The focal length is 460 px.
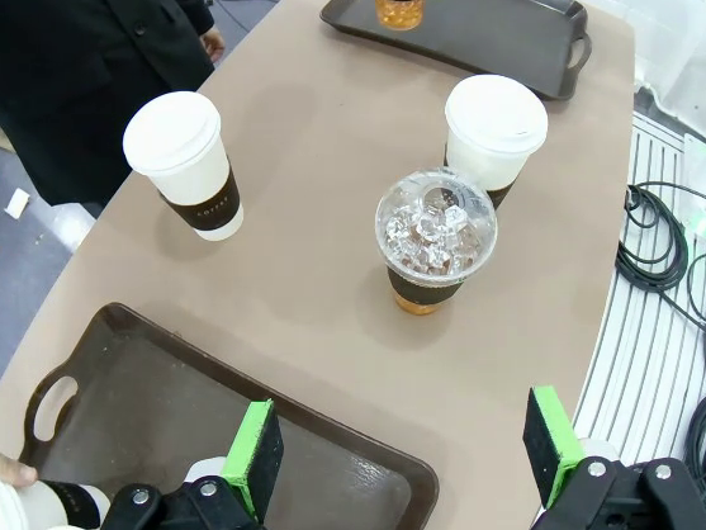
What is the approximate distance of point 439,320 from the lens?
0.46m

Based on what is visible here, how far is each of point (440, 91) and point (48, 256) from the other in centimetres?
155.4

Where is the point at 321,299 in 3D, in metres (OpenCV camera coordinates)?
(-0.032, 0.036, 0.471)

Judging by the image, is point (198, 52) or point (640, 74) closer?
point (198, 52)

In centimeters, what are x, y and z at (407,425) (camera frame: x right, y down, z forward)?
(5.3, 15.3, 41.9)

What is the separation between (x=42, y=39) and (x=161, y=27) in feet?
0.58

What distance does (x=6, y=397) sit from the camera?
1.396 feet

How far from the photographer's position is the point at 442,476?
0.40m

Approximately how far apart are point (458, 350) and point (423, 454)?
0.355ft

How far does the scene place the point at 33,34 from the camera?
402 millimetres

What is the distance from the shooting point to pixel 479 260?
0.32m

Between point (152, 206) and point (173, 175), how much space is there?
0.18 m

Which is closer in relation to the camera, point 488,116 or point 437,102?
point 488,116

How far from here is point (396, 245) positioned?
32.7cm

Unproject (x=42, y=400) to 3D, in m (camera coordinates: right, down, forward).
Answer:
(-0.352, 0.155, 0.424)

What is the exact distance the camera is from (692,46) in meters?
0.94

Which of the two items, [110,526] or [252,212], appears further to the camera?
[252,212]

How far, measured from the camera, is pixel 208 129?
36.3 cm

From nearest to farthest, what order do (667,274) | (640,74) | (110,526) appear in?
(110,526)
(667,274)
(640,74)

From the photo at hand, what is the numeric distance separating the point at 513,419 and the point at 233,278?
1.064 ft

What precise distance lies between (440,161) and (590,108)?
25.7 centimetres

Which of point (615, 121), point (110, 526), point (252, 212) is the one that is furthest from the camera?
point (615, 121)

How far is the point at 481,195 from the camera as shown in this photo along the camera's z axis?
336mm
